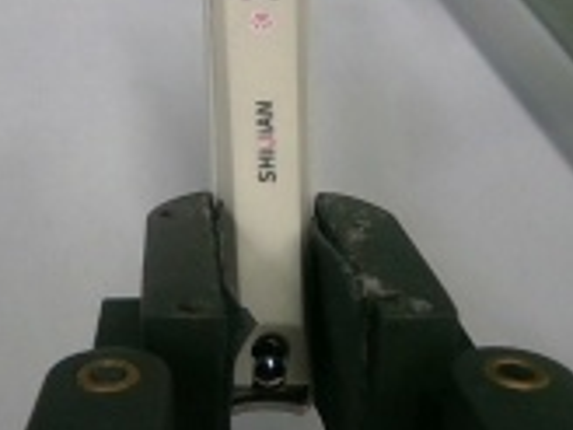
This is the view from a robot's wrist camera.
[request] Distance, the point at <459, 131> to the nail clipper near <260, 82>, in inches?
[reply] ~2.4 in
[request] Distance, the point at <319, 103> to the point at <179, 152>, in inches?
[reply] ~1.1 in
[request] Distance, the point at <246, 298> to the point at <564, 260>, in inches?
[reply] ~2.6 in
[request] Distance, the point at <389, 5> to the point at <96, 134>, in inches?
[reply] ~2.6 in
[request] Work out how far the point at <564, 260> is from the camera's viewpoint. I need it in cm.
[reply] Depth: 13.8 cm.
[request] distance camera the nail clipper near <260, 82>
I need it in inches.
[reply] I'd say 3.9 in.
